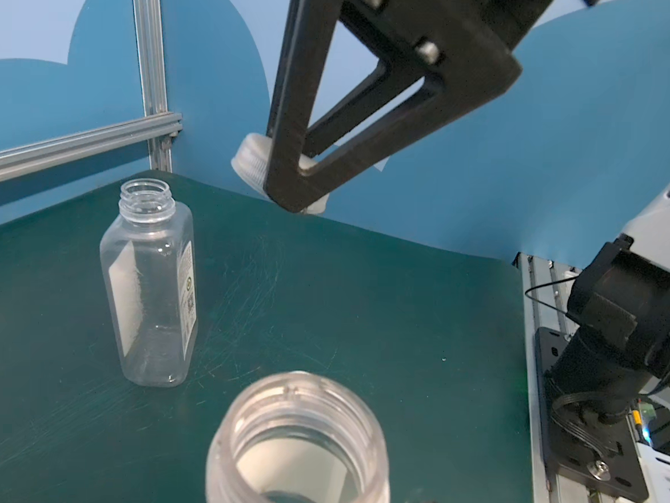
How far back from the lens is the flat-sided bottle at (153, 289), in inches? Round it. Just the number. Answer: 10
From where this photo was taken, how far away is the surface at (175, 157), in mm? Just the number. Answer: 768
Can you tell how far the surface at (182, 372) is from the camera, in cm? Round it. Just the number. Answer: 31
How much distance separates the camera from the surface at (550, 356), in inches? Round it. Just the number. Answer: 17
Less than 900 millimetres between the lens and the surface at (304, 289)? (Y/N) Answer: Y
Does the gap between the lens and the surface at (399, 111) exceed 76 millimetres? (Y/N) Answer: Y
